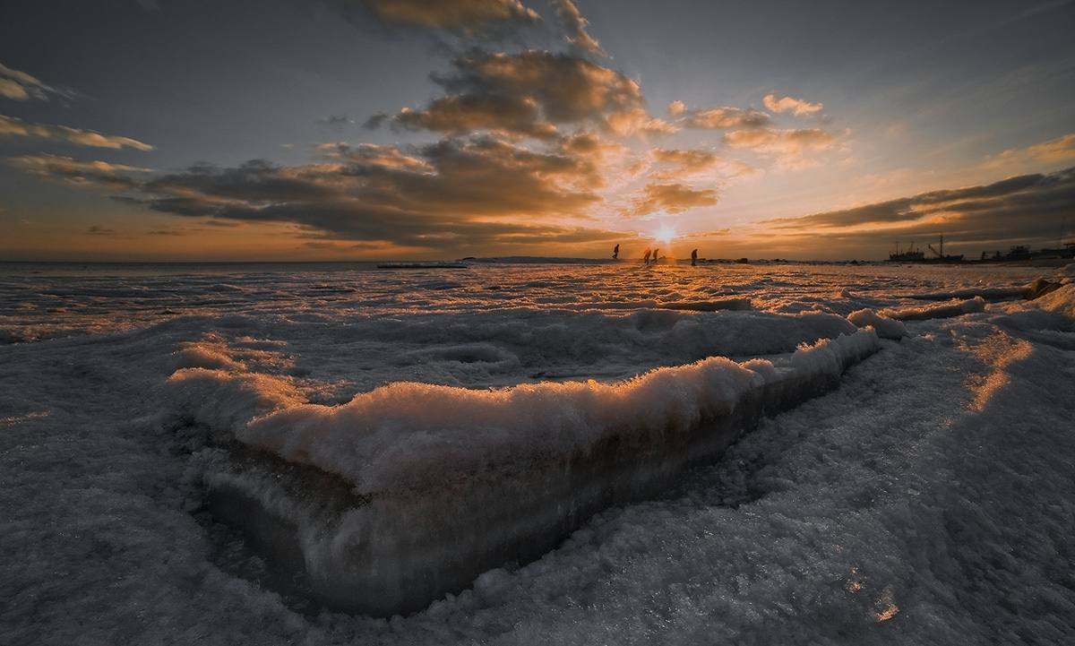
1. How far from the camera would you say the ice chunk at <474, 469> is? In cm, please.
114.8
2. Looking at this photo, what's the depth of pixel <510, 546>? In cm, please.
117.2
3. Is it pixel <391, 469> or pixel <684, 447> that's closer to the camera?
pixel <391, 469>
4. Would you say pixel <662, 424> sits under 75 cm away from the camera?
no
5. Measure the straight-line distance from pixel <662, 424> to the ice chunk at <474, 469>. In cm, please.
54.6
